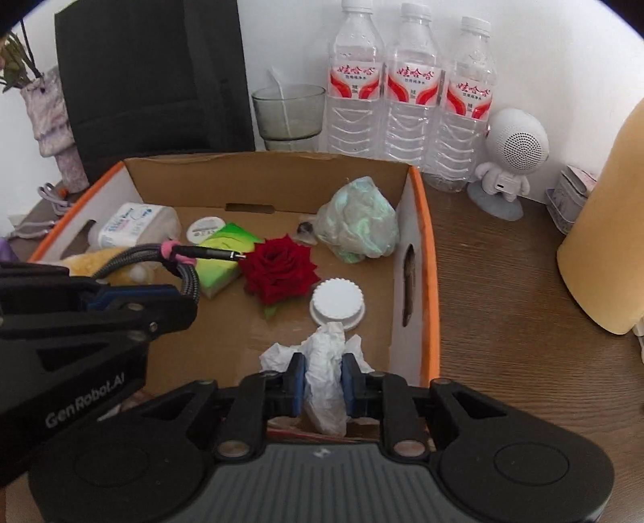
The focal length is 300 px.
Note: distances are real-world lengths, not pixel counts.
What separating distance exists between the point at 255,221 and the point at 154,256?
0.435 feet

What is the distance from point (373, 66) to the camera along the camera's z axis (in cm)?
24.1

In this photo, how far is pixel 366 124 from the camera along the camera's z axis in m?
0.29

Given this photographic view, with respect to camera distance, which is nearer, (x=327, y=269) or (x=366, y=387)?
(x=366, y=387)

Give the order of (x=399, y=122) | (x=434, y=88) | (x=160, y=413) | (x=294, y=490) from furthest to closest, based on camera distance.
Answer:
1. (x=399, y=122)
2. (x=434, y=88)
3. (x=160, y=413)
4. (x=294, y=490)

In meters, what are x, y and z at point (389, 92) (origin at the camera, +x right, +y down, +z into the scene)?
(0.070, -0.206, 0.259)

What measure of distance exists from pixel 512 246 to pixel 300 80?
321 mm

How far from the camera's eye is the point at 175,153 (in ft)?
0.96

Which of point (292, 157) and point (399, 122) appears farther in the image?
point (399, 122)

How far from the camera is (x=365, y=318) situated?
22.2 centimetres

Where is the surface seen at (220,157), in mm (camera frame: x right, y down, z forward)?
(-99, -129, 259)

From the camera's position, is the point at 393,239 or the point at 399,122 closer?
the point at 393,239

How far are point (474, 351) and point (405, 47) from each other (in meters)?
0.30

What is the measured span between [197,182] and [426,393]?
0.30m

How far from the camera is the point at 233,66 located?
0.27 metres

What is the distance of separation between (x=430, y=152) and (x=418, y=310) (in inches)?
9.24

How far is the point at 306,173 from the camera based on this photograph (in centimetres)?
26.0

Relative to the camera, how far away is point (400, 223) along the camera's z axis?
0.25m

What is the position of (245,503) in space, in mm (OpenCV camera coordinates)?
(-13, 36, 40)

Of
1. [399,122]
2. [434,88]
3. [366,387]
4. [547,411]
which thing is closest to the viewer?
[366,387]

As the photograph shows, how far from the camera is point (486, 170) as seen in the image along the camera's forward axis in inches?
12.16

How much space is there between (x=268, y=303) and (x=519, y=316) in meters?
0.21

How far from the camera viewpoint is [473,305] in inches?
9.12
